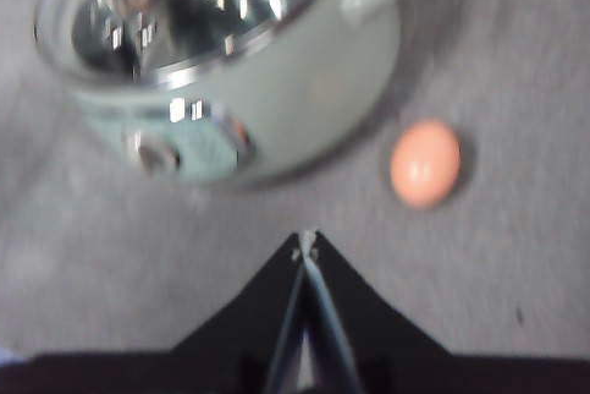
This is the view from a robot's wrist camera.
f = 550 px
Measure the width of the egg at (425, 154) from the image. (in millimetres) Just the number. 43
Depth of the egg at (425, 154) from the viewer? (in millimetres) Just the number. 342
